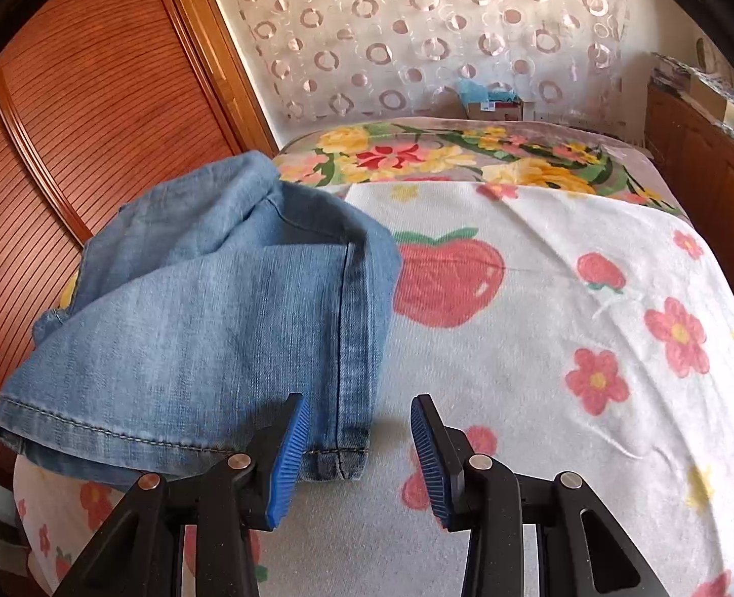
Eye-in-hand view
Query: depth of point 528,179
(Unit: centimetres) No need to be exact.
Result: It's roughly 75 centimetres from the lens.
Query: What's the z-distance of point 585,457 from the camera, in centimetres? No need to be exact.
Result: It's 12 centimetres away.
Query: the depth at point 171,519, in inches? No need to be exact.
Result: The camera is 2 inches from point 171,519.
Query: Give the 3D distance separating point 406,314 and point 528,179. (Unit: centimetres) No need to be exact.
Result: That's roughly 76 centimetres.
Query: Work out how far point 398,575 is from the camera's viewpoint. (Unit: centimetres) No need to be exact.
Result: Its depth is about 11 centimetres.
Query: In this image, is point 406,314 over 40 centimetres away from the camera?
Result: no
